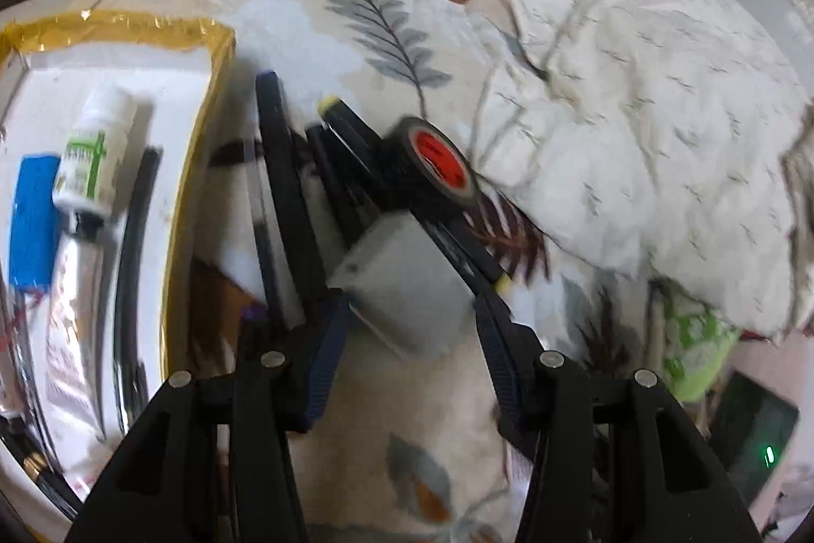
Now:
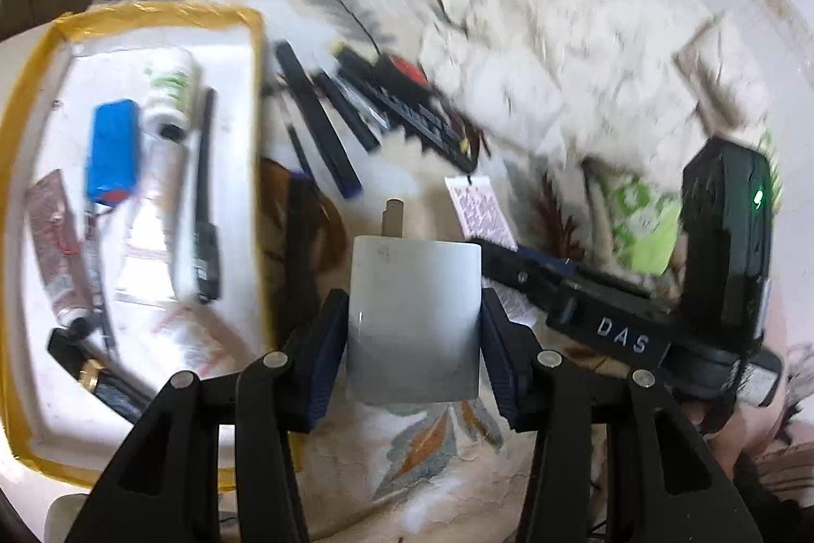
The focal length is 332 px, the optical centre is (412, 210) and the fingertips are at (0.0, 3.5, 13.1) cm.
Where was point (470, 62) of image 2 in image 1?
[547, 136]
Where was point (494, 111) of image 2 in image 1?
[568, 213]
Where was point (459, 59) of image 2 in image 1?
[532, 128]
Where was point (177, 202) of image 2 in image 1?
[97, 322]
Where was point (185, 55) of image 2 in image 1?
[118, 97]
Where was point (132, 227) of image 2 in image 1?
[50, 344]
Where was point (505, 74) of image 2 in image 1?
[593, 160]
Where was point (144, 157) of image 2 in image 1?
[56, 255]
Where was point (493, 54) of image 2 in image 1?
[580, 126]
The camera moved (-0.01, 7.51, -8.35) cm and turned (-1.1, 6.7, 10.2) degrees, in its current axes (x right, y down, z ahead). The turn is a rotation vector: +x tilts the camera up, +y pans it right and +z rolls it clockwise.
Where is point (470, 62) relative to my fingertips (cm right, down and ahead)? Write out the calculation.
Same point in image 1: (547, 136)
Lens distortion: too large to triangulate
Depth ≈ 28.0 cm
Right of the camera ≈ 5.4 cm
Down from the camera ≈ -13.6 cm
Offset = (right, down, depth) − fingertips = (5.4, -13.6, 28.0) − (0.0, 3.5, 13.1) = (5.4, -17.1, 14.9) cm
Is that point where the fingertips would close? no
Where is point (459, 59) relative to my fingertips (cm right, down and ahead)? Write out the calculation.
Same point in image 1: (532, 128)
Lens distortion: too large to triangulate
Depth ≈ 28.1 cm
Right of the camera ≈ 4.4 cm
Down from the camera ≈ -13.9 cm
Offset = (right, down, depth) − fingertips = (4.4, -13.9, 28.1) − (0.0, 3.5, 13.1) = (4.4, -17.4, 15.0) cm
Is that point where the fingertips would close? no
